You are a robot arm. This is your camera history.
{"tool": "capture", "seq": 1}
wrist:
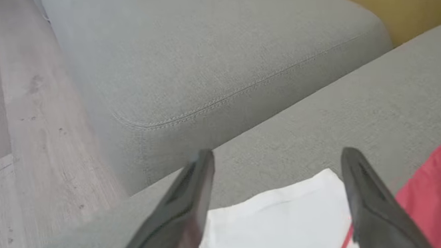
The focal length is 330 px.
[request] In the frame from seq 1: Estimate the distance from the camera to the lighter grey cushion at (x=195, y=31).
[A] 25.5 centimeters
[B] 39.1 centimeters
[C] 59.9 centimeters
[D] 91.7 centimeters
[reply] [C]
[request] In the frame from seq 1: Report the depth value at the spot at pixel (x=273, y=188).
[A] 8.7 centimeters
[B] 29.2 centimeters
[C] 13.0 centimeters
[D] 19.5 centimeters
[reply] [B]
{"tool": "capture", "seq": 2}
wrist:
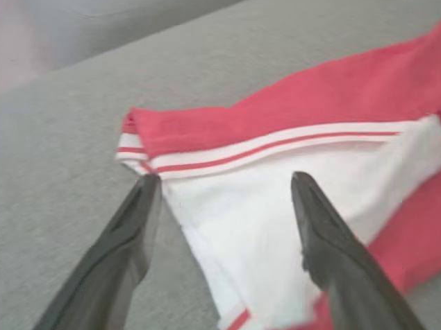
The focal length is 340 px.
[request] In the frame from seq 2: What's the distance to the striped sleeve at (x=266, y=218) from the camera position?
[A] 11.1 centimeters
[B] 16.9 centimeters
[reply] [B]
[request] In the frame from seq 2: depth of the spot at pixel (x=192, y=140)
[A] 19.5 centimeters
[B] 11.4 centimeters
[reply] [A]
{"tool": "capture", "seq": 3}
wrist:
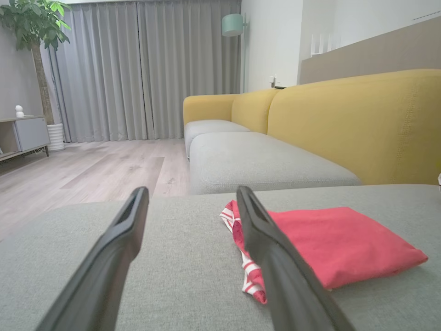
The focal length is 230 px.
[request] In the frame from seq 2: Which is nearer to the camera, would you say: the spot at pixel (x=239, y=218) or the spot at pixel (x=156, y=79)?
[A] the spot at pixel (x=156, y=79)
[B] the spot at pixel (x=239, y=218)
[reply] [B]
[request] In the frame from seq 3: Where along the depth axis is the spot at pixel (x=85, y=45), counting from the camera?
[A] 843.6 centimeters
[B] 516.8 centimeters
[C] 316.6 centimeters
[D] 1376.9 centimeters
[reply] [C]
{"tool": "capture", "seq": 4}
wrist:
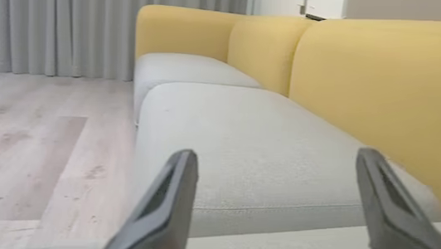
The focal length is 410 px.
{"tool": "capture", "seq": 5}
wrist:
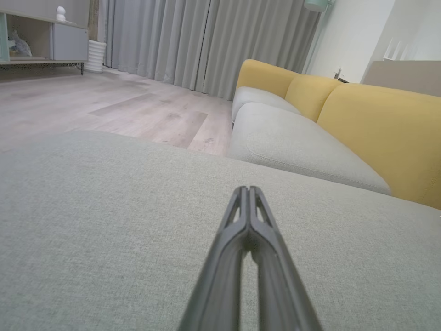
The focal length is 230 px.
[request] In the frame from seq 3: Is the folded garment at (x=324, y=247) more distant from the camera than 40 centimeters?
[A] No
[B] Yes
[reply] [A]
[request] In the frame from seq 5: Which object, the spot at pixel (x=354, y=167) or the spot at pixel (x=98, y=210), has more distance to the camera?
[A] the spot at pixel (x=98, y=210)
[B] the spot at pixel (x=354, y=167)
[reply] [B]
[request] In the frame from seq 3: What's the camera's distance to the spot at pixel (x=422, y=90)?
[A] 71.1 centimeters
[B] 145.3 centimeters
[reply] [A]
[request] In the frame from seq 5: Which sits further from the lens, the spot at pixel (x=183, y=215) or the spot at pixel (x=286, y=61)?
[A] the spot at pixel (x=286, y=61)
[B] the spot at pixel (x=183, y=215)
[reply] [A]
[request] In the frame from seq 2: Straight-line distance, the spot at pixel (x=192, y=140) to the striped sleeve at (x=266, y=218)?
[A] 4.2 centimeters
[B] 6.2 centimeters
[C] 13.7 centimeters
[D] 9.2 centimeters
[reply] [B]
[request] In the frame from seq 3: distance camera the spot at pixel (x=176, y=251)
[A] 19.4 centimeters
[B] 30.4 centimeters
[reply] [B]
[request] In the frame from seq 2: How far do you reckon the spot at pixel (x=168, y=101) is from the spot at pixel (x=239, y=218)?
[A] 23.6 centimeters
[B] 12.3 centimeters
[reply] [B]
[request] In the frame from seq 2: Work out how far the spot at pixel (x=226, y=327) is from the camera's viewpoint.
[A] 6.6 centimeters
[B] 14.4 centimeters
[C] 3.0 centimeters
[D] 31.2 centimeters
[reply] [B]
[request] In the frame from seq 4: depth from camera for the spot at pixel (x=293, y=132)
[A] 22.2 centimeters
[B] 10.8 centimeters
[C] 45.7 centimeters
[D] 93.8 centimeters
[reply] [D]
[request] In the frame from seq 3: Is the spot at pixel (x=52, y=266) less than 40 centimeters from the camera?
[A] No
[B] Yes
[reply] [B]
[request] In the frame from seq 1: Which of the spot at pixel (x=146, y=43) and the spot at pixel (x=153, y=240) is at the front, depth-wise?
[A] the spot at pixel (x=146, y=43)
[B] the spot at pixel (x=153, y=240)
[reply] [B]
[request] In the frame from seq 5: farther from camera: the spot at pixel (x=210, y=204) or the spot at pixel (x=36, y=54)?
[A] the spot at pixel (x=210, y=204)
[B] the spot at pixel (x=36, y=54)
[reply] [B]
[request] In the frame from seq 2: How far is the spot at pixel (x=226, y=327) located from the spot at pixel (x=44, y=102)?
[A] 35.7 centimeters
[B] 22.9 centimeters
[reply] [B]
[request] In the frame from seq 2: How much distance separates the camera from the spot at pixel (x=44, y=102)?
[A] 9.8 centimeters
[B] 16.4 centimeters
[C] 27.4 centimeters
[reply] [C]
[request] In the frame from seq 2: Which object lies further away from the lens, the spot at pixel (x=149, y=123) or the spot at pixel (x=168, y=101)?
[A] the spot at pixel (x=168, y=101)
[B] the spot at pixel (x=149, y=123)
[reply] [A]
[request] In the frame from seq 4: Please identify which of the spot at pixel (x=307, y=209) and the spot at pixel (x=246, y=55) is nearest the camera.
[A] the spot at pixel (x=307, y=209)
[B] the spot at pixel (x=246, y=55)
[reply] [A]
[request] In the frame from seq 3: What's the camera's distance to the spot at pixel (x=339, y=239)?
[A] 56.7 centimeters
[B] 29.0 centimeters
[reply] [B]
